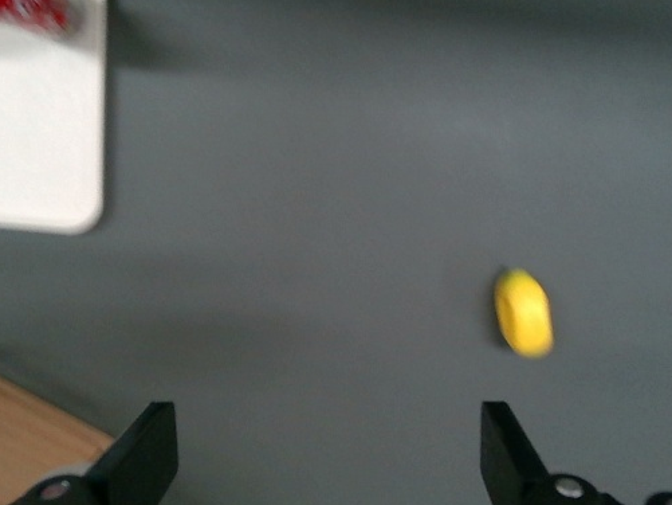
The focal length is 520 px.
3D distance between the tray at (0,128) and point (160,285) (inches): 8.5
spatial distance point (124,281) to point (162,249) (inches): 2.1
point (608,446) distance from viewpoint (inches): 23.5
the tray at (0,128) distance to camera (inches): 20.1
